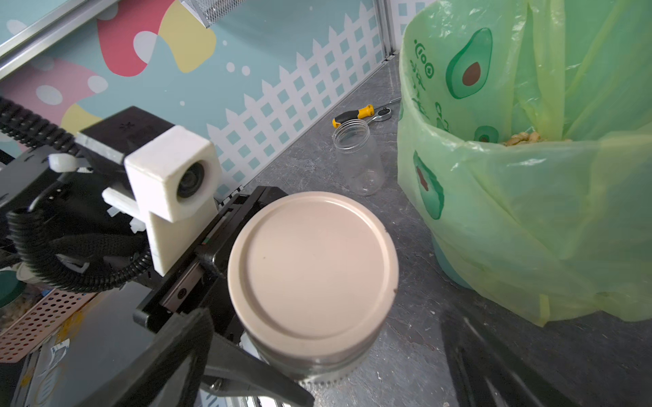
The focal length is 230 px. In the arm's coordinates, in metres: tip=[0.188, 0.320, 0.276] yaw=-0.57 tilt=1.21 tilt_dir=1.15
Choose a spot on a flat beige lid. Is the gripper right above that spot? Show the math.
Flat beige lid: pixel (311, 268)
Spot straight below the gripper: (322, 327)
Error right in the image ≈ -0.005 m
Error up in the image ≈ 0.024 m
Image right, in the arm's axes = (cos(yaw), sin(yaw)) = (cos(-0.57), sin(-0.57)) = (0.842, -0.540)
Image up, in the arm's axes = (-sin(yaw), cos(yaw)) = (0.540, 0.842)
Move = error right × image right + error up × image up = -0.005 × (0.842, -0.540) + 0.024 × (0.540, 0.842) = (0.009, 0.023) m
New position = tip + move = (0.188, 0.320) + (0.009, 0.023) = (0.197, 0.343) m
Length of the move = √(0.009² + 0.023²) = 0.025 m
Lined up (within 0.02 m)? 0.025 ≥ 0.02, so no
